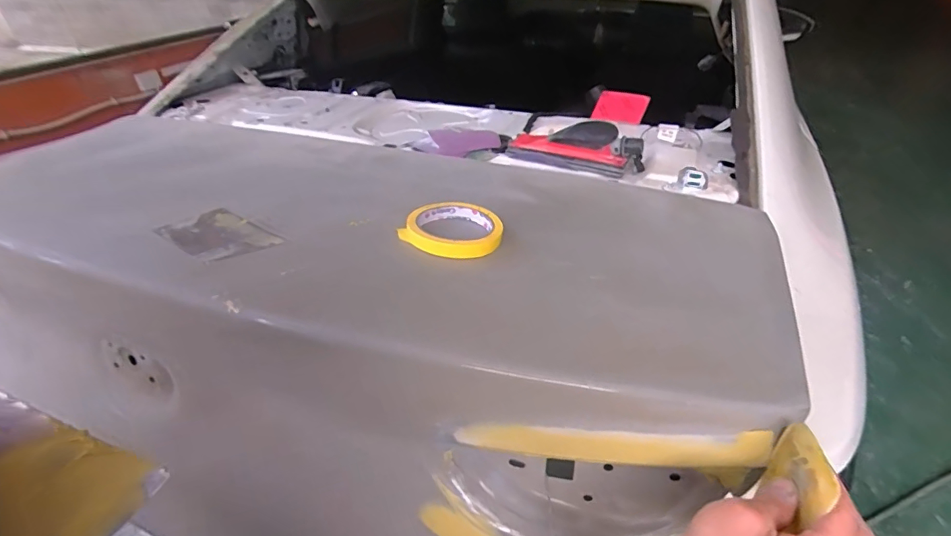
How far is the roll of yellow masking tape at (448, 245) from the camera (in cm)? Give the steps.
Opposite edges: (397, 229), (501, 241)
Physical size ~ 10.8 cm
Size in the image = sqrt((501 - 397)**2 + (241 - 229)**2) = 105 px
Focal length ~ 460 px
Distance = focal length * physical size / size in the image = 460 * 10.8 / 105 = 47.3 cm
